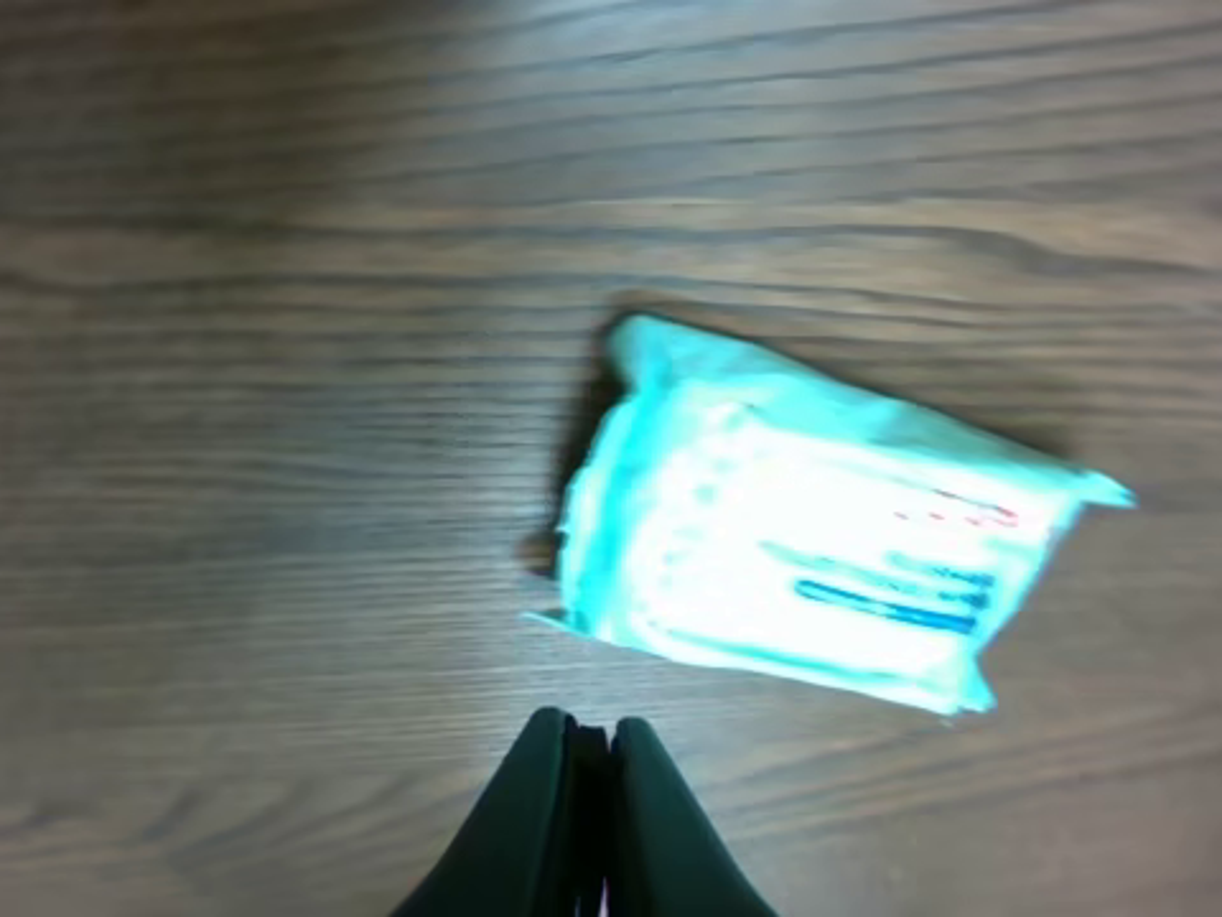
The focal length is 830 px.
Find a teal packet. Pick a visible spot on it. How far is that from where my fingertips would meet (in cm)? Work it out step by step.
Where the fingertips would meet: at (585, 753), depth: about 9.5 cm
Teal packet: at (813, 531), depth: about 17.6 cm
Ahead = object depth - fingertip depth = 17.6 - 9.5 = 8.1 cm
Right of the fingertips: about 4.8 cm
Down from the fingertips: about -1.9 cm
Straight-line distance = sqrt(ahead^2 + right^2 + down^2) = sqrt(8.1^2 + 4.8^2 + (-1.9)^2) = 9.6 cm
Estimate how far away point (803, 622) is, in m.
0.188
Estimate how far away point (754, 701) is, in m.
0.240
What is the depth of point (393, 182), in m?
0.150
